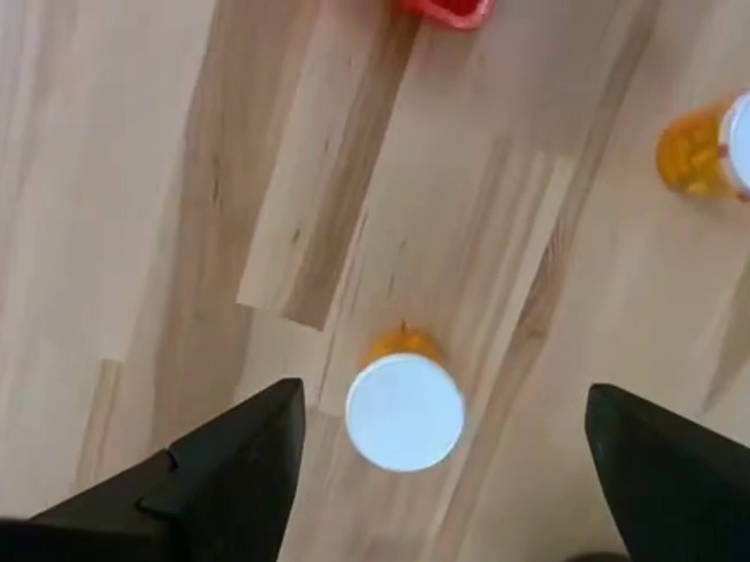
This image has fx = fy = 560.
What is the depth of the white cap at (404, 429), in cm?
21.5
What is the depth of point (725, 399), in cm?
27.9
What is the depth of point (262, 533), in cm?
8.2
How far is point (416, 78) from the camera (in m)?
0.250
